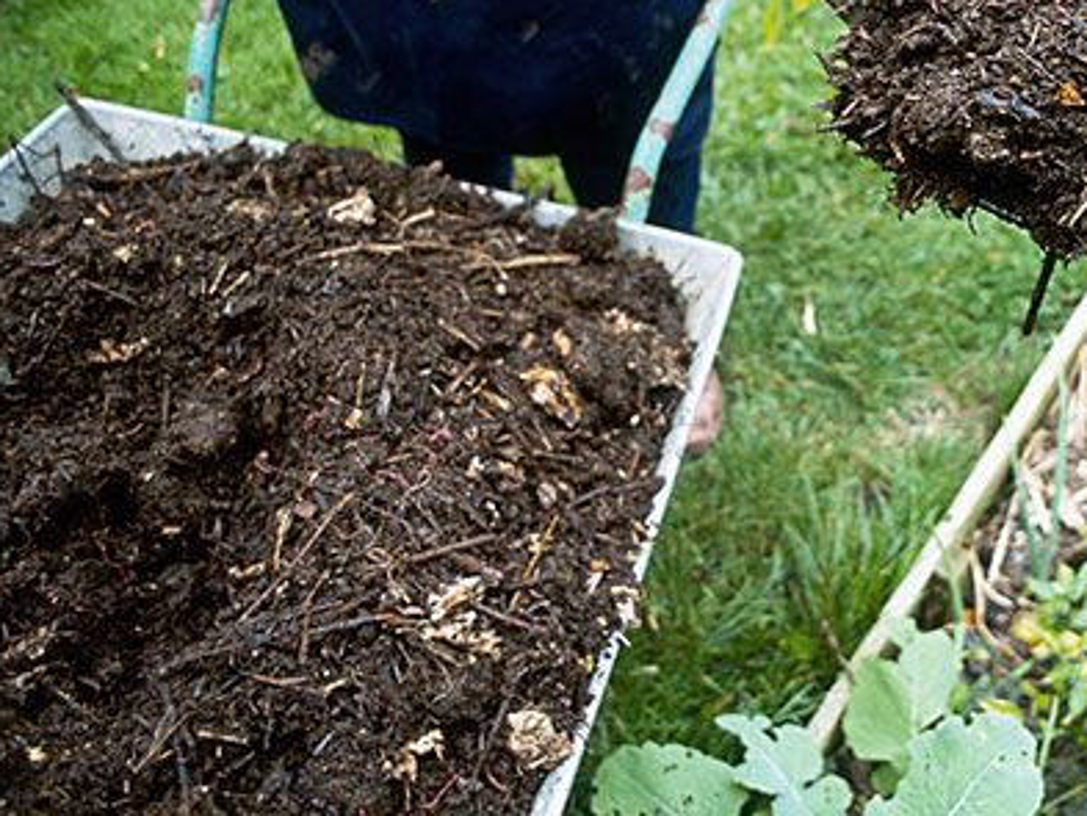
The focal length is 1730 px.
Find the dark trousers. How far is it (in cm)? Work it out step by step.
Location: (601, 164)
Edge pixels: (407, 164), (701, 164)
Size in pixels = 701 - 407 = 294 px
Real size ~ 31.0 cm
Distance = focal length * real size / size in pixels = 1730 * 31.0 / 294 = 182.4 cm
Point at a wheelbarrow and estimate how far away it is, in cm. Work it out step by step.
Location: (670, 87)
Edge pixels: (194, 26), (726, 15)
Size in pixels = sqrt((726 - 194)**2 + (26 - 15)**2) = 532 px
Real size ~ 47.5 cm
Distance = focal length * real size / size in pixels = 1730 * 47.5 / 532 = 154.5 cm
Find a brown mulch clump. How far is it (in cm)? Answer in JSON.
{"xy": [1071, 106], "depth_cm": 118.0}
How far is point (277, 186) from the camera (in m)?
1.456
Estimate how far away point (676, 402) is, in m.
1.415
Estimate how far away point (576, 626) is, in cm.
126.1
